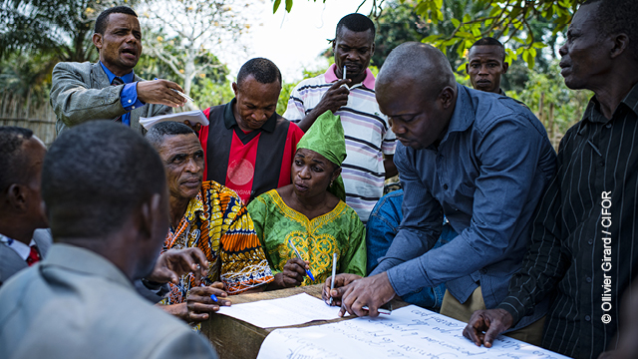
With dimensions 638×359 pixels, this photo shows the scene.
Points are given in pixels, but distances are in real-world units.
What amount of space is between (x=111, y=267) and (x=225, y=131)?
2544 mm

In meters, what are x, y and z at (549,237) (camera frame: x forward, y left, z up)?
(2.19, -1.02, -0.26)

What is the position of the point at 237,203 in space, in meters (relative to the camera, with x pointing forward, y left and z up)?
(3.04, 0.50, -0.15)

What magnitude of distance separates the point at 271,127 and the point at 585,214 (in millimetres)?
2224

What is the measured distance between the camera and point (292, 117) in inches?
164

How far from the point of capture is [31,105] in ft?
44.9

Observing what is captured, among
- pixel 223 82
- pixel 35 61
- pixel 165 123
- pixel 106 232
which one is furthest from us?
pixel 223 82

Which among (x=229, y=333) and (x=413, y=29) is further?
(x=413, y=29)

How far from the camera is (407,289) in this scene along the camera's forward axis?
218cm

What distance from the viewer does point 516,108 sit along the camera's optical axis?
227cm

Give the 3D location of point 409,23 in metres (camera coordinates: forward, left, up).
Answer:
(20.22, -3.69, 6.39)

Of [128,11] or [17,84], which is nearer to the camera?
[128,11]

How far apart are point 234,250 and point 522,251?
62.1 inches

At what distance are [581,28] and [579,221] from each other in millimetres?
792

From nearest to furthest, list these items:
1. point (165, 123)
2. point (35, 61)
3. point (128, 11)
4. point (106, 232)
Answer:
1. point (106, 232)
2. point (165, 123)
3. point (128, 11)
4. point (35, 61)

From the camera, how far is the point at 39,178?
1663mm

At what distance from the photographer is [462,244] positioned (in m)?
2.14

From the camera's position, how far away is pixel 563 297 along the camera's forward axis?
213cm

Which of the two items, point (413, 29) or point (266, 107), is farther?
point (413, 29)

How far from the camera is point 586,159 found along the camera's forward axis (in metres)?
2.06

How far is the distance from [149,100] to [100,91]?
1.22ft

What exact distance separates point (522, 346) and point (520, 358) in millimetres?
143

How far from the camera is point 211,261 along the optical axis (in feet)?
9.61
